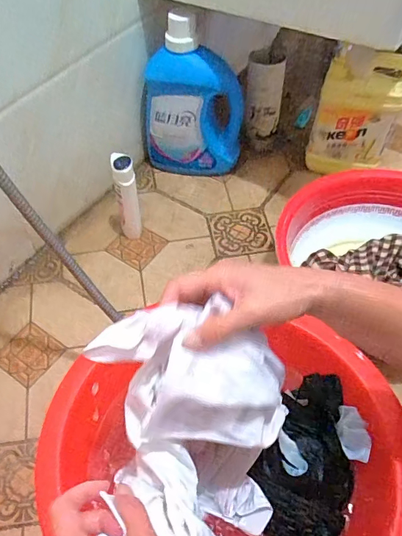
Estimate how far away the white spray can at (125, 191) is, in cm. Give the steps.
Edge pixels: (119, 152), (134, 239)
Actual size ≈ 16.7 cm
Size in pixels = √((134 - 119)² + (239 - 152)²) = 88 px
Focal length ≈ 420 px
Distance = focal length · actual size / size in pixels = 420 · 16.7 / 88 = 79.7 cm
